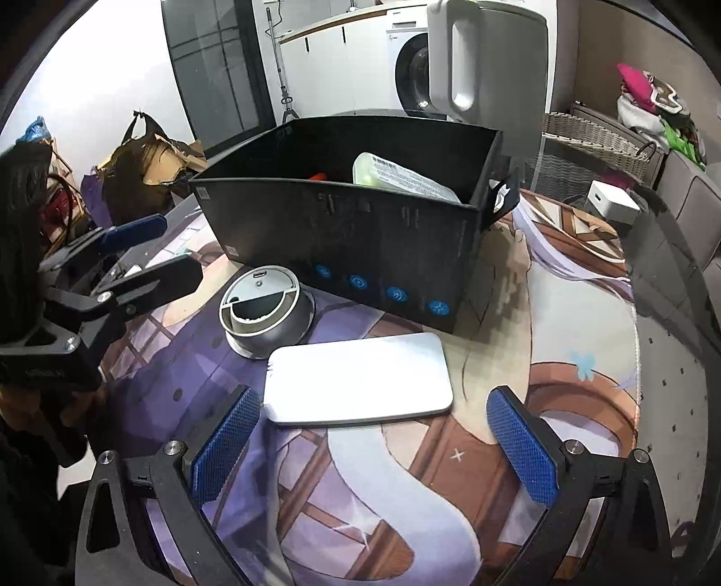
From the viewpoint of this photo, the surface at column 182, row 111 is 0.828 meters away.
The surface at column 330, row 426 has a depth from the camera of 0.116 meters.
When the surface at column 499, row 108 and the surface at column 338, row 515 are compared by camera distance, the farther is the surface at column 499, row 108.
